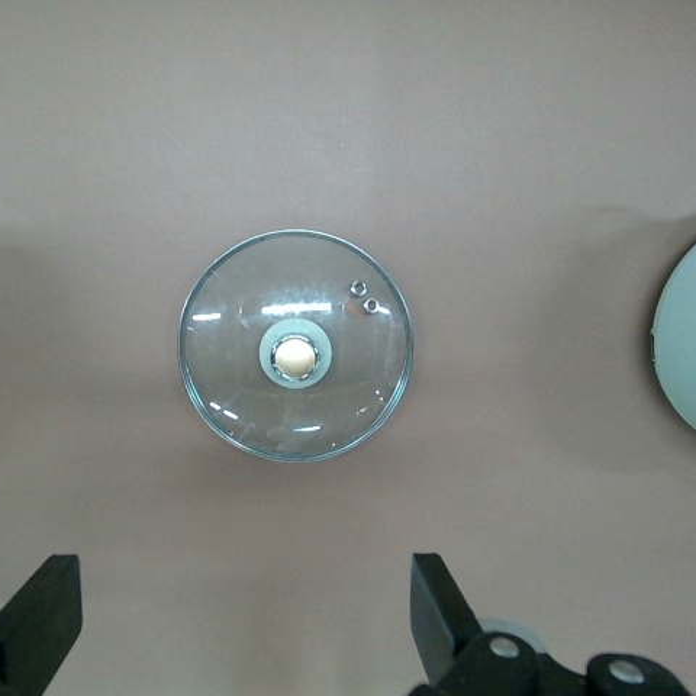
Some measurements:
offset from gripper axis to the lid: right 22 mm, up 44 mm
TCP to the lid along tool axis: 359 mm
